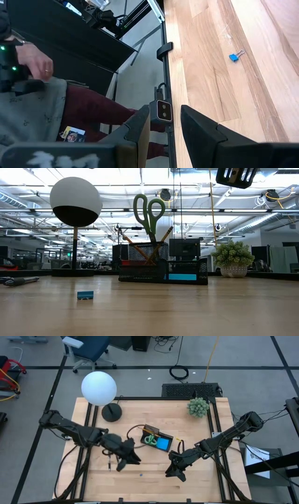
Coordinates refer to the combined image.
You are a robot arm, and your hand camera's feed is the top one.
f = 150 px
What's the distance from my viewpoint to the tiny blue clip at <236, 55>? Use centimeters. Digits only. 28.2
Is the spot at pixel <146, 21> further back in the scene than the spot at pixel <202, 60>? Return a boolean. true
Tell me how far into the scene the spot at pixel <179, 93> sits, measured from the camera. Use centimeters. Digits only. 35.4
